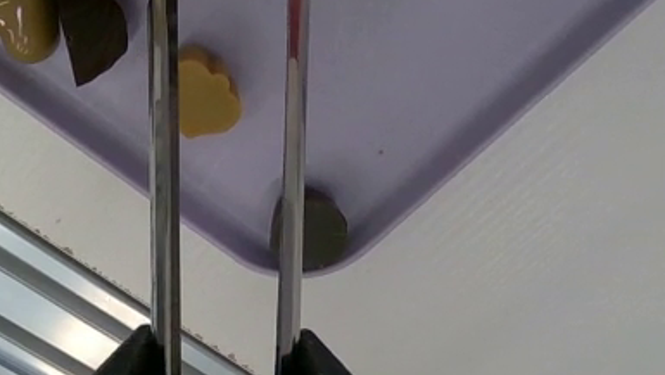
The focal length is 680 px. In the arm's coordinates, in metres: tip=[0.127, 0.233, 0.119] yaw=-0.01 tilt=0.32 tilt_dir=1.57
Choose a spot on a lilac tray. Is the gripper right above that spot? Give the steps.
Lilac tray: pixel (513, 54)
Spot straight below the gripper: (230, 155)
Gap right in the image ≈ 0.093 m
Gap up in the image ≈ 0.037 m
Image right, in the arm's axes = (cos(yaw), sin(yaw)) = (cos(-0.01), sin(-0.01)) = (1.000, -0.010)
Image up, in the arm's axes = (-sin(yaw), cos(yaw)) = (0.010, 1.000)
Move = gap right × image right + gap up × image up = 0.093 × (1.000, -0.010) + 0.037 × (0.010, 1.000) = (0.093, 0.036) m
Goal = tip + move = (0.127, 0.233) + (0.093, 0.036) = (0.220, 0.269) m
Length of the move = √(0.093² + 0.036²) = 0.100 m
Lined up (within 0.02 m)? 0.100 ≥ 0.02, so no
